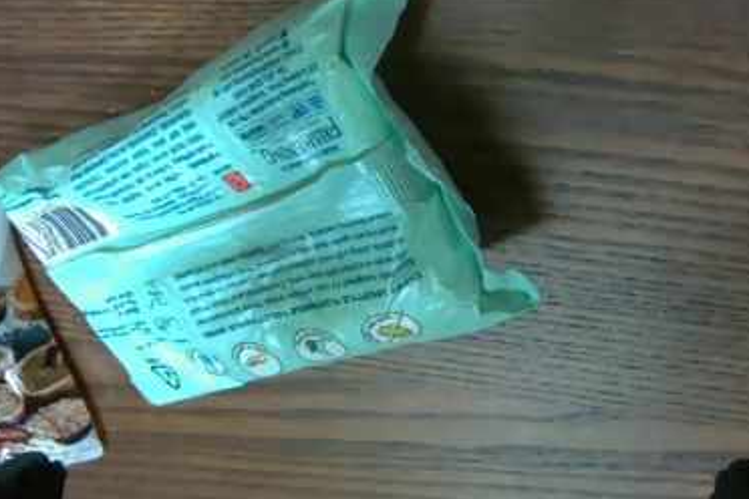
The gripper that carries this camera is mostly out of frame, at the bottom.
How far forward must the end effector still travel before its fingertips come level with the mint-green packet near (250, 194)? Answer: Estimated 5.6 centimeters.
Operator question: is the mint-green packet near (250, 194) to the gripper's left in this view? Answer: yes
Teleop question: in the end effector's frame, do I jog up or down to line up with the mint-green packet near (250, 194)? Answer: The gripper should go up.
